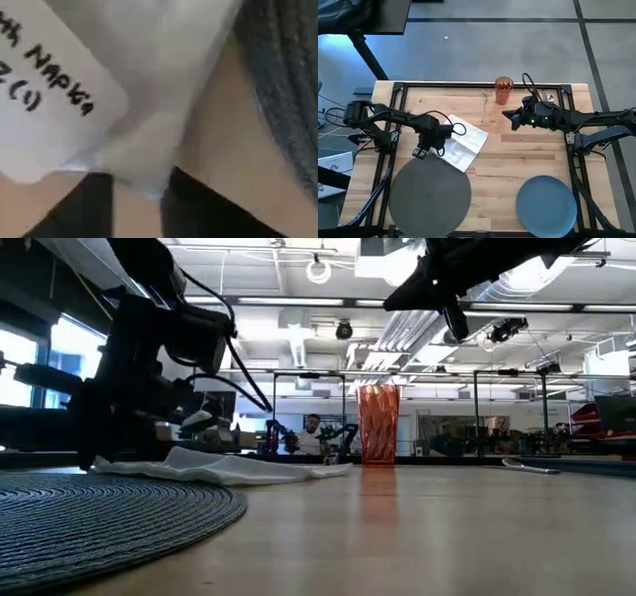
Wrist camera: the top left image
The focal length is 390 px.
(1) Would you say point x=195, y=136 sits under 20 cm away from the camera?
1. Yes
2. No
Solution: 1
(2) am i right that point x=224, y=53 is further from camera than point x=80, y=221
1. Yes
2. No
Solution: 1
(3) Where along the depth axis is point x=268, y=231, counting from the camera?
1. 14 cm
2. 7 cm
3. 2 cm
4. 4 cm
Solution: 2
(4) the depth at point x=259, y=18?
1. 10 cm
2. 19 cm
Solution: 1
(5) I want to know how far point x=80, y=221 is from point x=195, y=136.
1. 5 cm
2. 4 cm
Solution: 1
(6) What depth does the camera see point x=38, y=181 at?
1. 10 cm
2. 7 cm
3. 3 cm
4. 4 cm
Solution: 1
